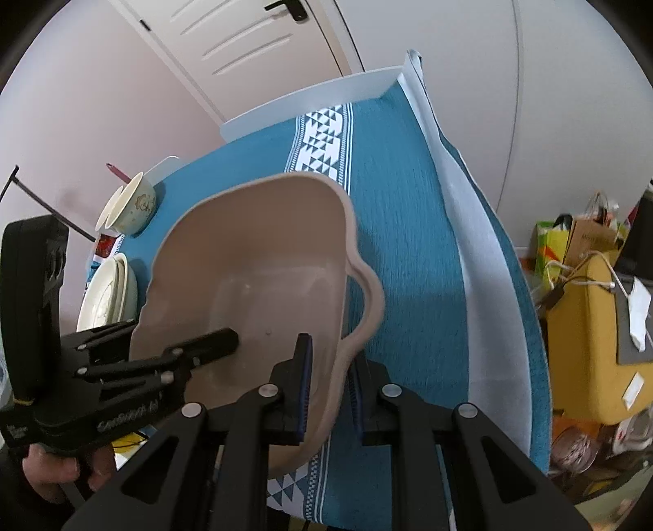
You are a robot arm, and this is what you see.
Is the spot at pixel (x=424, y=449) less than 3 centimetres from the camera?
Answer:
Nope.
Is the spot at pixel (x=261, y=204) less than 40 centimetres from the camera?
Answer:
Yep.
Is the spot at pixel (x=217, y=87) less than 200 centimetres from the camera?
Answer:
Yep.
Is the spot at pixel (x=448, y=439) less than 4 centimetres from the camera?
Answer:
Nope.
